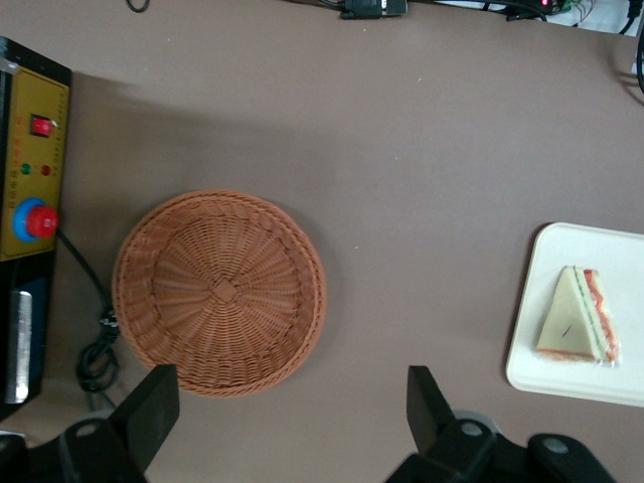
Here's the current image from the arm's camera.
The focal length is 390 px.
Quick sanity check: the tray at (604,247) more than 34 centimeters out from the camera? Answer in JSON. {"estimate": true}
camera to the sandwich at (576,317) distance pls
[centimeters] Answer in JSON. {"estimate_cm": 54.3}
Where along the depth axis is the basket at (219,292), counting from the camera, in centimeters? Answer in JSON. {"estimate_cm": 57.4}
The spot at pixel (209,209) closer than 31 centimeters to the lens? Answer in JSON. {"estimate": false}
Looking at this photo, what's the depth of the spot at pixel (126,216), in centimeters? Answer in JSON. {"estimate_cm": 57.4}
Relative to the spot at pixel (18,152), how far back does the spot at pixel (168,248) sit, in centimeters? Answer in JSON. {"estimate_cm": 11.1}
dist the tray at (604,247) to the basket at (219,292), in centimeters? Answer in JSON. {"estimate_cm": 58.0}
